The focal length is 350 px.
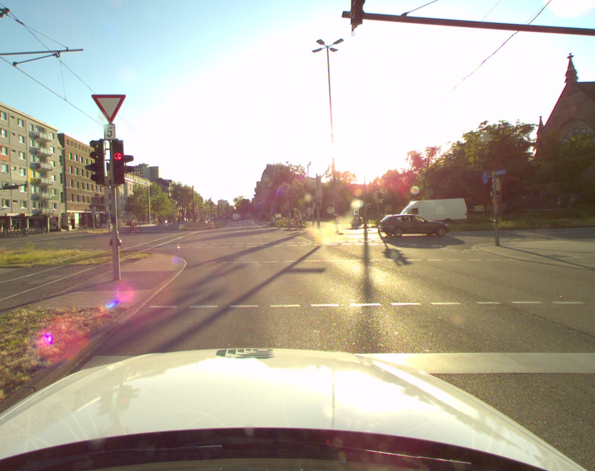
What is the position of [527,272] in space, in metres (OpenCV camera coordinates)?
(5.77, 0.91, 10.18)

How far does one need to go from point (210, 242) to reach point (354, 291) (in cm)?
1502

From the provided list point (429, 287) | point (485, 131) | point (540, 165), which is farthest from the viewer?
point (540, 165)

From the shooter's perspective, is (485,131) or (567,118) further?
(567,118)

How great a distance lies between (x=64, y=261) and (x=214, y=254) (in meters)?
5.81

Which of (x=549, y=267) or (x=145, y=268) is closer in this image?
(x=145, y=268)

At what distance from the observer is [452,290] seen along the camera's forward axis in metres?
7.63

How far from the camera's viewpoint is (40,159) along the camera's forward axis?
58903 mm

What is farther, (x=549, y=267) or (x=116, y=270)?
(x=549, y=267)

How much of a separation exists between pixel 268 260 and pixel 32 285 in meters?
7.05

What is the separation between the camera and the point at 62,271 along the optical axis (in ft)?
32.6

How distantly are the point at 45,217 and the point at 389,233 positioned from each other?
65.4 meters

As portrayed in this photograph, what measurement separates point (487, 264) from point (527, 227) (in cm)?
2040

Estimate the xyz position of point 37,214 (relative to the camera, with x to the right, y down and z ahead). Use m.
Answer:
(-47.56, -3.64, 56.63)

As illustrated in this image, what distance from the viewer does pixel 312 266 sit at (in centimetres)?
1090

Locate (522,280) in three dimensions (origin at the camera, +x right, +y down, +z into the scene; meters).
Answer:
(4.97, 0.97, 8.97)

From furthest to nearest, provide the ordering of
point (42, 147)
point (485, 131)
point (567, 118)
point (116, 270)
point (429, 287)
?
point (567, 118) > point (42, 147) > point (485, 131) > point (116, 270) > point (429, 287)

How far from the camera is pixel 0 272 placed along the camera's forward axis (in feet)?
31.4

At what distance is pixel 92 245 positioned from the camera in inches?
767

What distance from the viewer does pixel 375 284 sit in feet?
26.5

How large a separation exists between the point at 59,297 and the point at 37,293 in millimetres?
1115

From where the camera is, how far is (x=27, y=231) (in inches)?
1863

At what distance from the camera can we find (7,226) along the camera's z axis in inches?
1951
